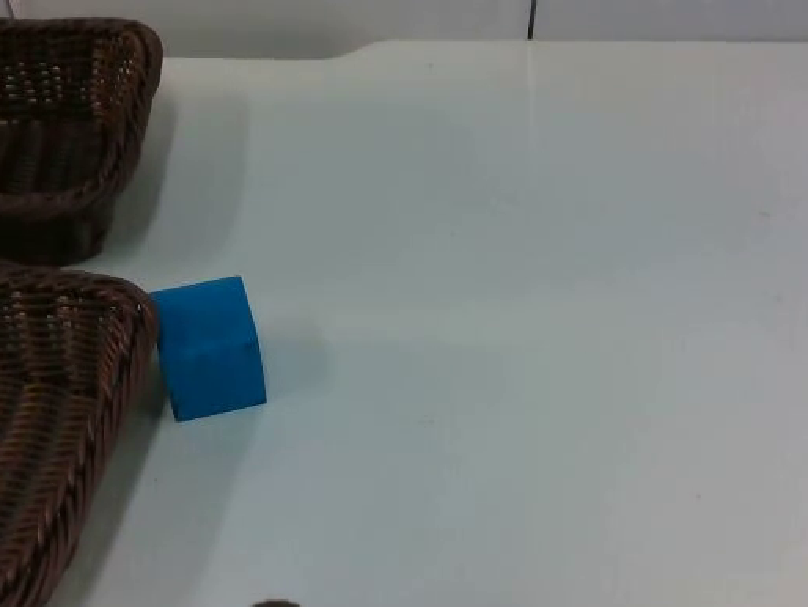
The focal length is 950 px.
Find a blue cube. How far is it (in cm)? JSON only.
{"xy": [211, 348], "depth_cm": 46.6}
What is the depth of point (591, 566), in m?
0.436
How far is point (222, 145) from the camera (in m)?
0.652
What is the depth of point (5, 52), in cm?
62.8
